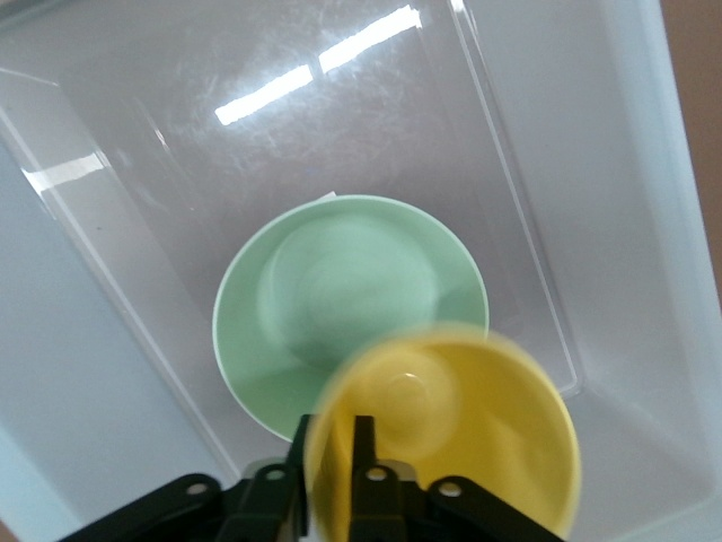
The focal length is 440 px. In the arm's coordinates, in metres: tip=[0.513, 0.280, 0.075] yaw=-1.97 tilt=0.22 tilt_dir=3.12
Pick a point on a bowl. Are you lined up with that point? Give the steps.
Bowl: pixel (339, 294)
Spot straight below the gripper: (337, 441)
Error right in the picture ≈ 0.004 m
Error up in the picture ≈ 0.031 m
Picture right, in the arm's axes = (cos(yaw), sin(yaw)) = (cos(-1.97), sin(-1.97)) = (-0.389, -0.921)
Picture up, in the arm's axes = (-sin(yaw), cos(yaw)) = (0.921, -0.389)
Move = error right × picture right + error up × picture up = 0.004 × (-0.389, -0.921) + 0.031 × (0.921, -0.389) = (0.027, -0.016) m
New position = tip + move = (0.513, 0.280) + (0.027, -0.016) = (0.540, 0.264) m
Distance to move = √(0.027² + (-0.016)²) = 0.031 m
Lined up (within 0.02 m)? 0.031 ≥ 0.02, so no
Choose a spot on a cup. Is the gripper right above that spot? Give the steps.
Cup: pixel (463, 442)
Spot straight below the gripper: (337, 441)
Error right in the picture ≈ 0.054 m
Error up in the picture ≈ -0.016 m
Picture right, in the arm's axes = (cos(yaw), sin(yaw)) = (cos(-1.97), sin(-1.97)) = (-0.389, -0.921)
Picture up, in the arm's axes = (-sin(yaw), cos(yaw)) = (0.921, -0.389)
Move = error right × picture right + error up × picture up = 0.054 × (-0.389, -0.921) + (-0.016) × (0.921, -0.389) = (-0.036, -0.044) m
New position = tip + move = (0.513, 0.280) + (-0.036, -0.044) = (0.477, 0.236) m
Distance to move = √((-0.036)² + (-0.044)²) = 0.057 m
Lined up (within 0.02 m)? 0.057 ≥ 0.02, so no
